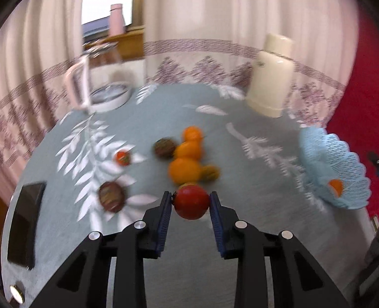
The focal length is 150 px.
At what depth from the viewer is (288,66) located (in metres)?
0.298

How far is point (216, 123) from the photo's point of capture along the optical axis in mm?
331

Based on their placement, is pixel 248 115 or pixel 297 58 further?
pixel 297 58

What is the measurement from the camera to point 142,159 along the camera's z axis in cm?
24.7

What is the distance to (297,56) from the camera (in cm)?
42.7

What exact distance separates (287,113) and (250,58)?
29.6 centimetres

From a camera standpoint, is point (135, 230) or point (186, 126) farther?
point (186, 126)

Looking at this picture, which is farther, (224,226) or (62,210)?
(62,210)

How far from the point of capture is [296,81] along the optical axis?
0.593 metres

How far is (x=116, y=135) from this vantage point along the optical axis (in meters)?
0.290

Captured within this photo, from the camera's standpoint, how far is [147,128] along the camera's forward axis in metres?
0.309

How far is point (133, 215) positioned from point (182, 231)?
6.5cm

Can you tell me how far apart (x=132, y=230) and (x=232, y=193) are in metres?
0.165

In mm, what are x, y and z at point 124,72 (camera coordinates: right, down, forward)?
(-264, -335, 528)

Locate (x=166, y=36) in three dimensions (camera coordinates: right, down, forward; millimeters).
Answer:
(-79, -420, 426)

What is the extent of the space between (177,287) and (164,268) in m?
0.026

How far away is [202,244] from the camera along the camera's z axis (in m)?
0.152
